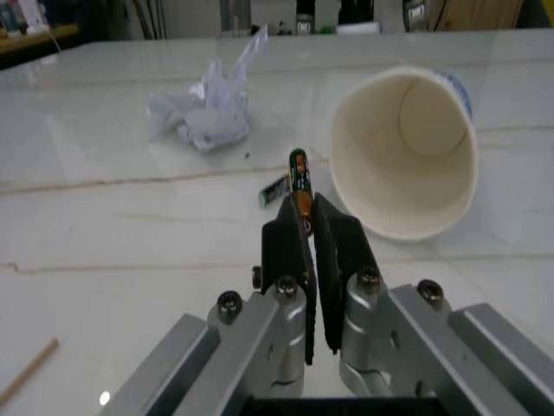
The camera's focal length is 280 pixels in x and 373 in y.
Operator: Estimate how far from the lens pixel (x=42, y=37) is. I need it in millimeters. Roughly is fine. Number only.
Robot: 1459
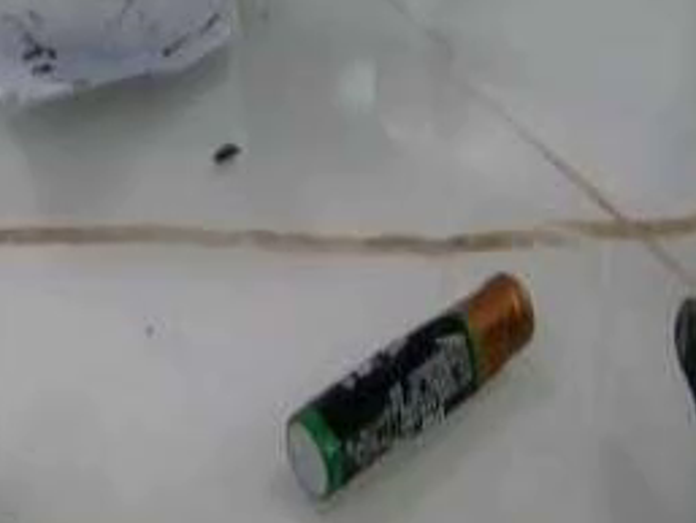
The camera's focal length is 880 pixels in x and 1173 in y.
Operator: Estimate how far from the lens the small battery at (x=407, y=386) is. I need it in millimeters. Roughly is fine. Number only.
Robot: 135
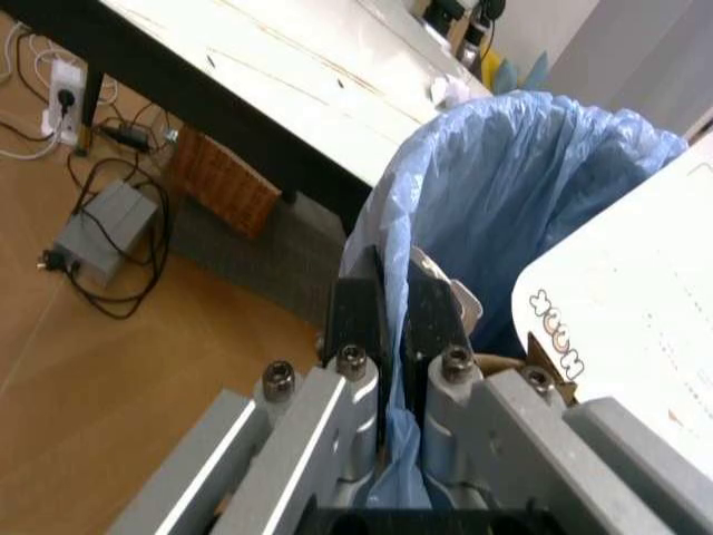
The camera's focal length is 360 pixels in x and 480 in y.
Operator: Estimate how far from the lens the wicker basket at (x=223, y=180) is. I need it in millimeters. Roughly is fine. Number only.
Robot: 1061
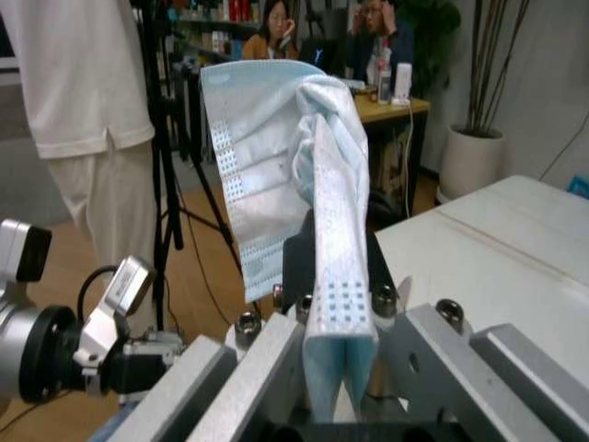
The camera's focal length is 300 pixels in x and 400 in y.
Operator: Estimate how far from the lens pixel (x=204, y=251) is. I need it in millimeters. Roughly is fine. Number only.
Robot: 2067
